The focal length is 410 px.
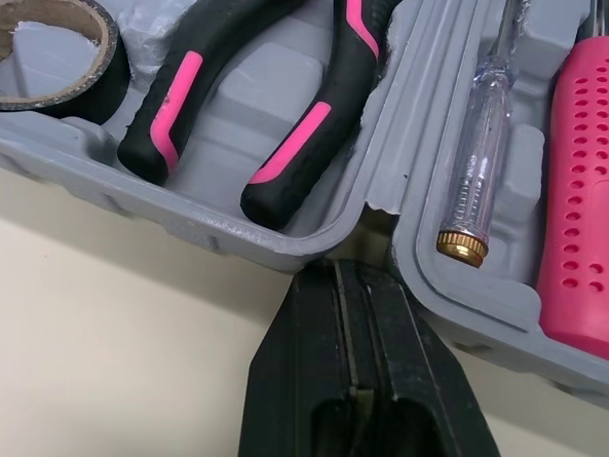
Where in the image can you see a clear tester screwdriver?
[481, 161]

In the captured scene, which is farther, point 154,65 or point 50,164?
point 154,65

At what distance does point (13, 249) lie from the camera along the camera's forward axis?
0.304ft

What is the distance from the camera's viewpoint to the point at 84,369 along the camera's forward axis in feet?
0.280

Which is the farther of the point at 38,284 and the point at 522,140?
the point at 522,140

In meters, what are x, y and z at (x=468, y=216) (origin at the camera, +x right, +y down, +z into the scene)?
(0.038, -0.003, 0.094)

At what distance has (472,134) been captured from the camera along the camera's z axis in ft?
0.353

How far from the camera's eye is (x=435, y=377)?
0.196 feet

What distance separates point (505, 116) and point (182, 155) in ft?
0.290

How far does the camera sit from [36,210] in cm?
9.6

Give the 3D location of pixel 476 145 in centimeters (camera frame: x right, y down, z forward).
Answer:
(4.5, -2.2, 10.6)

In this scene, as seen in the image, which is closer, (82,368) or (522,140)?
(82,368)

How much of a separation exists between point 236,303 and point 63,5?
92mm

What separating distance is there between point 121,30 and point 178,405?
0.311 ft

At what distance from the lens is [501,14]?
124 mm

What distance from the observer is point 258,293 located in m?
0.096

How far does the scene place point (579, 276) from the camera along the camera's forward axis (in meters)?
0.089

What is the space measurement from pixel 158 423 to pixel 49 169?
58 millimetres
